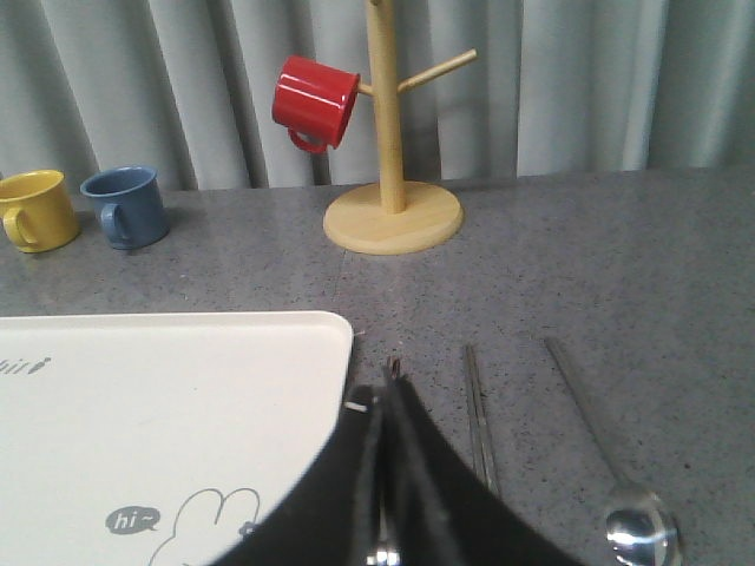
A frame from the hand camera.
Printing this photo line by line beginning at the top, would the wooden mug tree start printing earlier than the red mug?
Answer: No
Is the tray seen at (158, 430) most distant from the right or left edge of the photo?
Answer: Right
